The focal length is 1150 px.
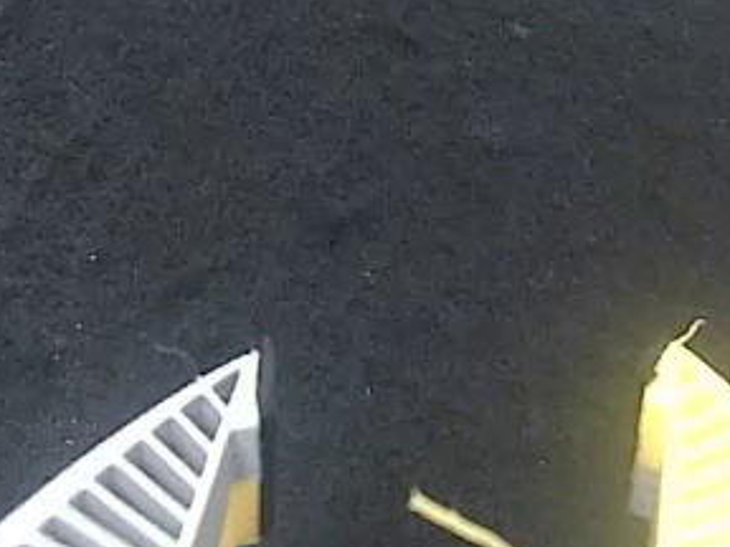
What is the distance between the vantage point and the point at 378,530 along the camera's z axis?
19.9cm

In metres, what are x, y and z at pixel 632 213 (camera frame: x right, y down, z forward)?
(0.059, -0.013, 0.251)

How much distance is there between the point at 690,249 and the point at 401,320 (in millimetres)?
71

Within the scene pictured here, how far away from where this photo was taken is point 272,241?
221mm

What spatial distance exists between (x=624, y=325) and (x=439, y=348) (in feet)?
0.137

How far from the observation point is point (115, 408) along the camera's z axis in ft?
0.656

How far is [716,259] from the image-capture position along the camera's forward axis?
25.0cm

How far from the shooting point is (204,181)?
227mm

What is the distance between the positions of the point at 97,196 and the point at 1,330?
32 millimetres

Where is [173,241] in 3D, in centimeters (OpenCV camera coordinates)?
(-3.6, -0.6, 22.0)

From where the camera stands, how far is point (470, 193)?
0.784ft

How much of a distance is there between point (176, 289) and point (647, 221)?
104 mm

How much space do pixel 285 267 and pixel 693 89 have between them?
0.115m

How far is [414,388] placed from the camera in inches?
8.47

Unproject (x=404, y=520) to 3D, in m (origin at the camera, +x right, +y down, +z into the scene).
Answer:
(0.007, 0.043, 0.201)

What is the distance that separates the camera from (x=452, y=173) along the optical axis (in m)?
0.239

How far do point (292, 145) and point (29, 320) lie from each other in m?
0.062

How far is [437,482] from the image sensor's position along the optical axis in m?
0.206
